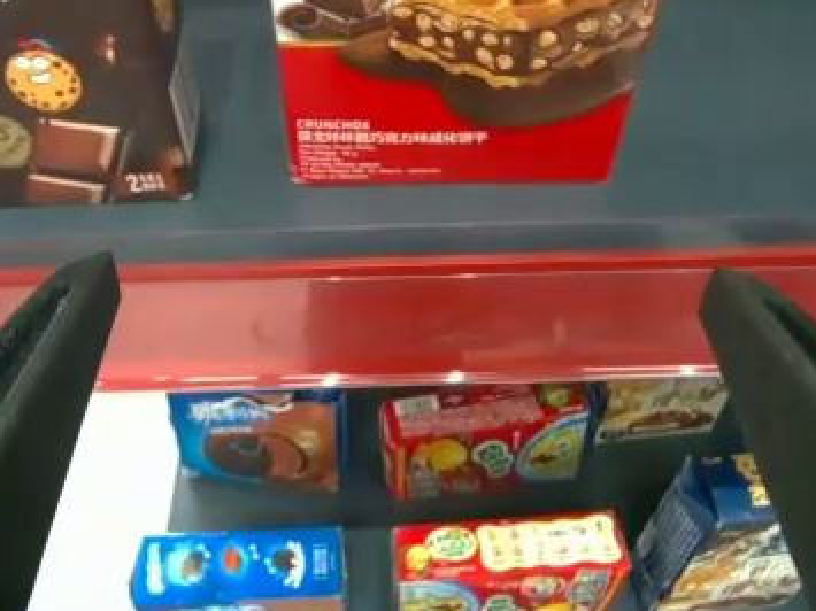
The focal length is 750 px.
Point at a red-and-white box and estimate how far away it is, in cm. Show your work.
Position in the image: (465, 12)
Opposite edges: (281, 44), (647, 44)
Size in pixels = 647 − 281 = 366 px
Physical size ≈ 9.3 cm
Depth = focal length × physical size ÷ size in pixels = 750 × 9.3 ÷ 366 = 19.1 cm
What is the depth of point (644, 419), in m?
0.58
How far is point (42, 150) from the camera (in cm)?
21.3
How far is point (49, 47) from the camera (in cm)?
18.9
